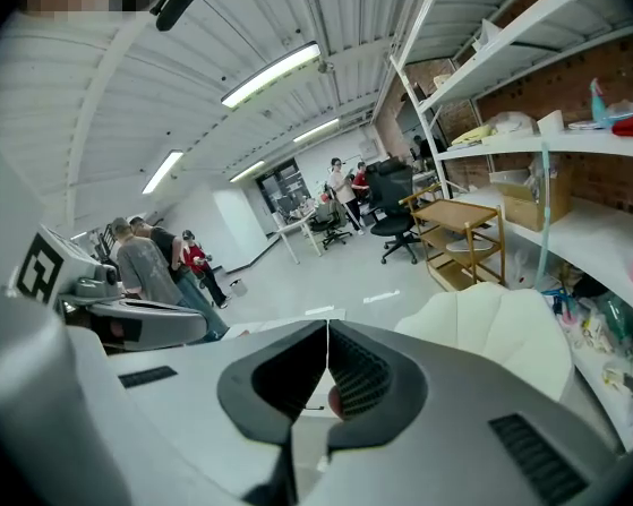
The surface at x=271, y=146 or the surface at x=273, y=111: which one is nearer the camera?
The surface at x=273, y=111
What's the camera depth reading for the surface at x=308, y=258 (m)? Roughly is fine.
3.5 metres
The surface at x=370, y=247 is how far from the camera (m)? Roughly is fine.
2.6 metres
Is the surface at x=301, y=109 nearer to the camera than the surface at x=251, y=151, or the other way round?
The surface at x=301, y=109
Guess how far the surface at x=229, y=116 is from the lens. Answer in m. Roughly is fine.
2.3 metres
